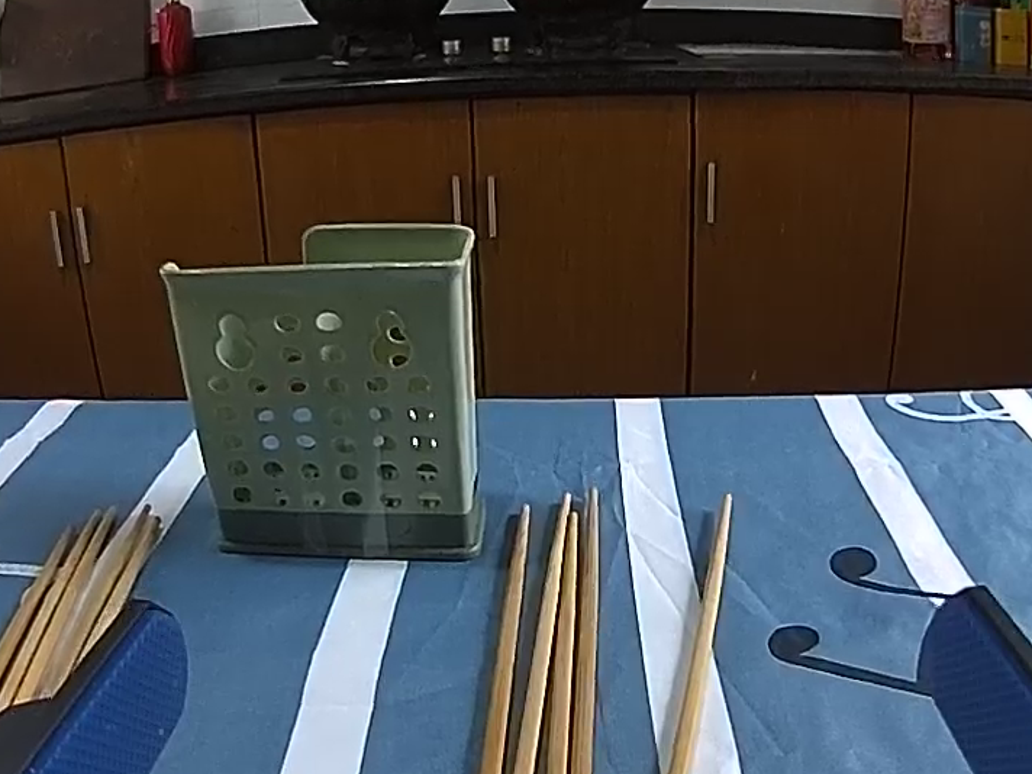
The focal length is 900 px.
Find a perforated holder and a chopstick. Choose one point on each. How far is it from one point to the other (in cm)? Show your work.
Perforated holder: at (331, 368), depth ≈ 37.3 cm
Chopstick: at (709, 597), depth ≈ 36.8 cm
Gap in the image plane ≈ 18.8 cm
Depth gap = 37.3 - 36.8 = 0.5 cm
Distance = √(gap in the image plane² + depth gap²) = √(18.8² + 0.5²) = 18.8 cm
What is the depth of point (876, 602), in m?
0.366
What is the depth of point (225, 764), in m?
0.280
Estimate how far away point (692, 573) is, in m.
0.395
